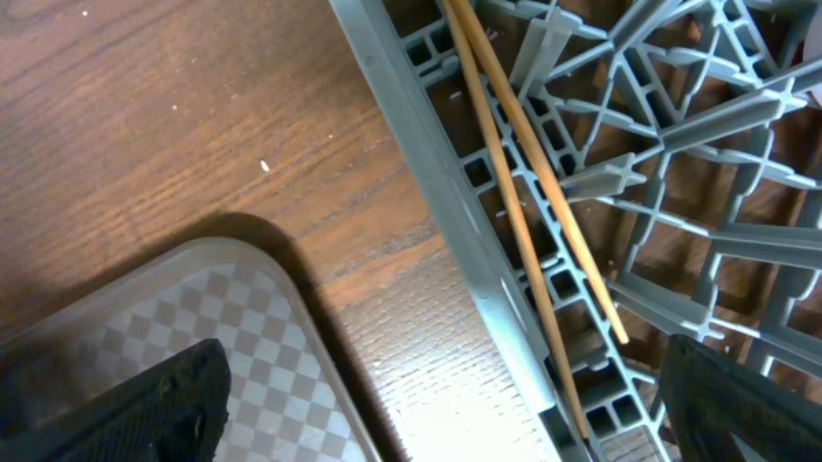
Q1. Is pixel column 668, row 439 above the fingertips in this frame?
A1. no

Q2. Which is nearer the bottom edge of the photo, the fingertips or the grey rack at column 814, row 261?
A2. the fingertips

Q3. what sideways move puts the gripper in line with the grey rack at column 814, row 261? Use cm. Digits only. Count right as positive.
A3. +12.6

